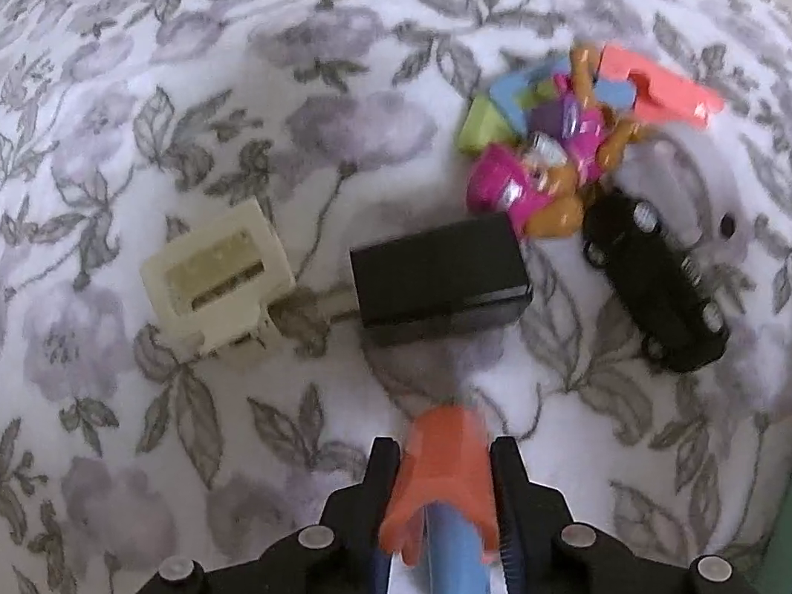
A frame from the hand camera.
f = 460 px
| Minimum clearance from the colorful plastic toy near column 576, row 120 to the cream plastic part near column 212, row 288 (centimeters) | 10.0 cm |
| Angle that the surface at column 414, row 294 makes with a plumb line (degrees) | 86 deg |
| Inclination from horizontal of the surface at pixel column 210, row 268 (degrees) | 71 deg |
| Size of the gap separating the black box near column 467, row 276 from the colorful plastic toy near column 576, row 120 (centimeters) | 4.1 cm |
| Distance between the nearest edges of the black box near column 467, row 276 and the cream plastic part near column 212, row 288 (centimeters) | 2.4 cm |
